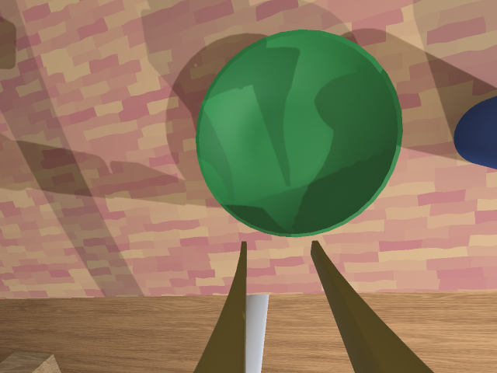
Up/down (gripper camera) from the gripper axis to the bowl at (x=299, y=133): up
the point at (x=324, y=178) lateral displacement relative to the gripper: right by 0.045 m
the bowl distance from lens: 0.173 m
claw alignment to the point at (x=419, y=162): right by 0.122 m, then up by 0.057 m
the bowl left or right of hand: right
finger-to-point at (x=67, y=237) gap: 0.284 m
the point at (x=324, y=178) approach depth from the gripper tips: 0.046 m
